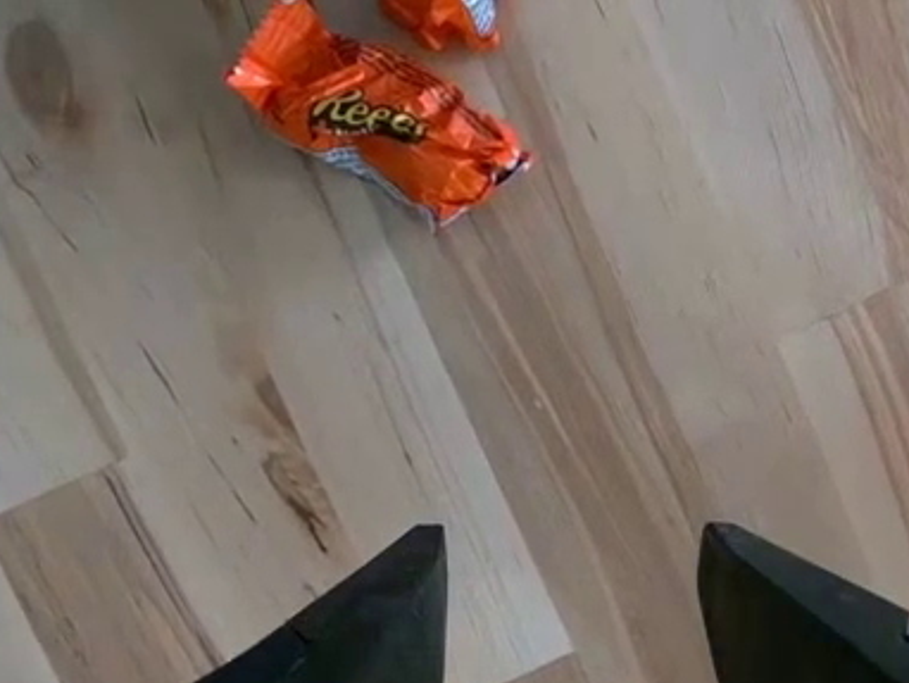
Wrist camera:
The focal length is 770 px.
To line up with the orange candy located at <362, 110>, the gripper must shift left.
Measured along the approach axis, the fingertips are short of the orange candy located at <362, 110> by 10.9 cm.
